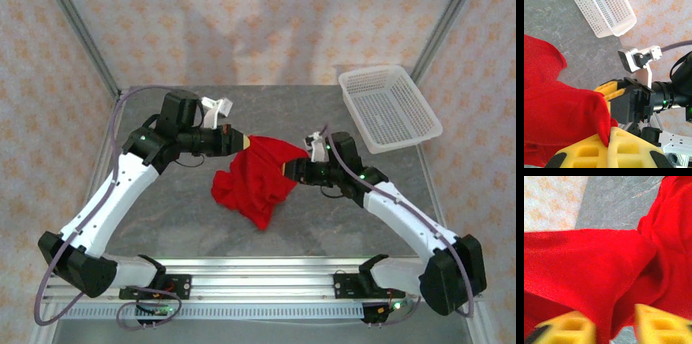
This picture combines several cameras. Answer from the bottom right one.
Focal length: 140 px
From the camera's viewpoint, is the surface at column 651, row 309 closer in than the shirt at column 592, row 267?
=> Yes.
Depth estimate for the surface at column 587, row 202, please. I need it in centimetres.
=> The depth is 61.1 centimetres.
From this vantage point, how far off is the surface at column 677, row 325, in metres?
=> I'd estimate 0.062 metres.
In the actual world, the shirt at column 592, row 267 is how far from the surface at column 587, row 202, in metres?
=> approx 0.572 metres
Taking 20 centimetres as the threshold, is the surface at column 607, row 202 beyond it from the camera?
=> Yes.
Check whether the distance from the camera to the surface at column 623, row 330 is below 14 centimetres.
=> No.
